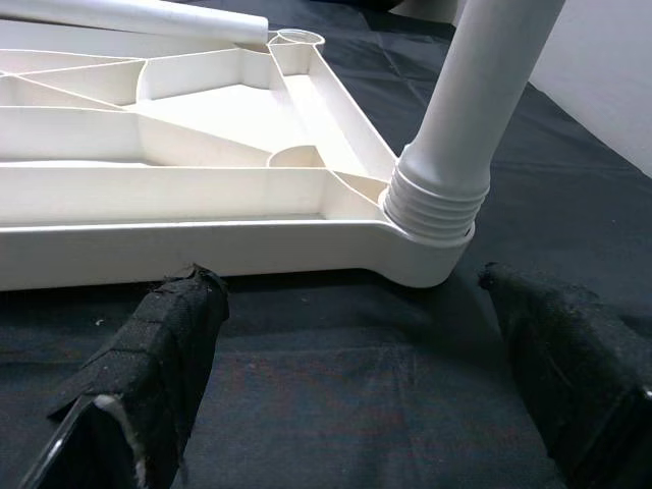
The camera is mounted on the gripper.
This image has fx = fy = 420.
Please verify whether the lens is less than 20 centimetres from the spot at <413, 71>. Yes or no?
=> no
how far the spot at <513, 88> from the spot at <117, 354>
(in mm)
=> 168
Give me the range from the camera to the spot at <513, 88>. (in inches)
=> 6.5
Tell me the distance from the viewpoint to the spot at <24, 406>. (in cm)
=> 14.2
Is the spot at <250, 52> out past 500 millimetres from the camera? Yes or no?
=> no
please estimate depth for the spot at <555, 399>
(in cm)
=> 7.2
